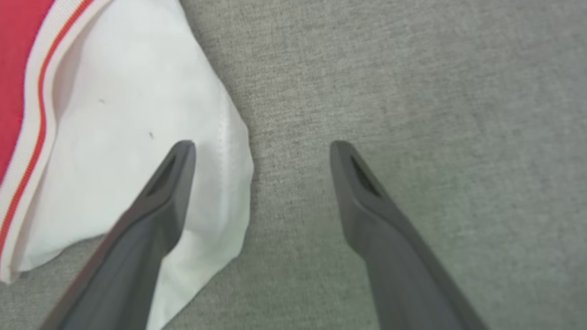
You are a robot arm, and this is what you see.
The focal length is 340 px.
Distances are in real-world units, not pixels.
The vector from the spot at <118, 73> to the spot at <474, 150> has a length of 13.4 centimetres.
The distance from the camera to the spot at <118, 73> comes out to 12.0 centimetres.
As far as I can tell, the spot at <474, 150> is 12.8 centimetres from the camera.
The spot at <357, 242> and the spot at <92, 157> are 10.1 centimetres apart.
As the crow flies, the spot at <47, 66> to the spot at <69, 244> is 6.9 centimetres.
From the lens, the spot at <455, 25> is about 13.3 centimetres away.
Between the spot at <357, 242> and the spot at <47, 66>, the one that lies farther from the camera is the spot at <47, 66>.
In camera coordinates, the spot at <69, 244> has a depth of 12.7 centimetres.
